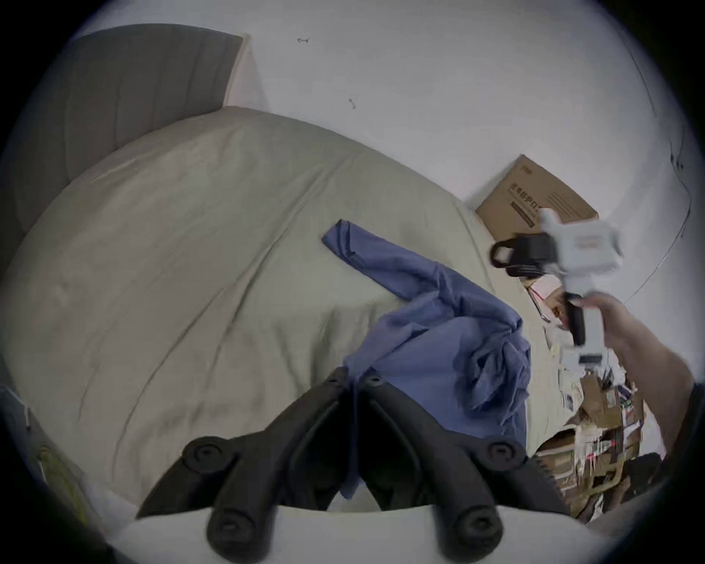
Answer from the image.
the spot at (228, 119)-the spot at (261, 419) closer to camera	The spot at (261, 419)
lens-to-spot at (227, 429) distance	0.117 meters
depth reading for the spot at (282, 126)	0.596 meters
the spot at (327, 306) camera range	0.231 meters
